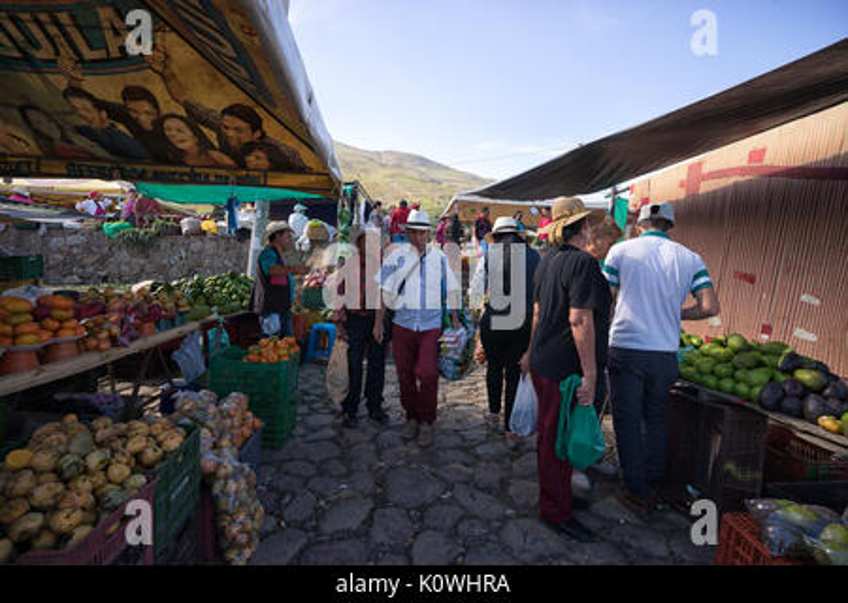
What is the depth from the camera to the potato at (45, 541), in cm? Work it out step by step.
Edge pixels: (30, 543), (57, 543)
Physical span across the view ~ 11.6 cm
Span in pixels = 57 - 30 = 27 px
Focal length ~ 410 px
Distance from the camera = focal length * physical span / span in pixels = 410 * 11.6 / 27 = 176.1 cm
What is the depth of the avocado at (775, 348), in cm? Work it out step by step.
Edge pixels: (759, 349), (792, 349)
Physical span across the view ~ 31.1 cm
Span in pixels = 792 - 759 = 33 px
Distance from the camera = focal length * physical span / span in pixels = 410 * 31.1 / 33 = 386.4 cm
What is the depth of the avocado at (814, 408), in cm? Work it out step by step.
Edge pixels: (813, 393), (813, 422)
Physical span across the view ~ 22.1 cm
Span in pixels = 422 - 393 = 29 px
Distance from the camera = focal length * physical span / span in pixels = 410 * 22.1 / 29 = 312.4 cm
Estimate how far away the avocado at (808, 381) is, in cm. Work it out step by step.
Edge pixels: (795, 370), (824, 386)
Physical span across the view ~ 26.9 cm
Span in pixels = sqrt((824 - 795)**2 + (386 - 370)**2) = 33 px
Distance from the camera = focal length * physical span / span in pixels = 410 * 26.9 / 33 = 334.2 cm
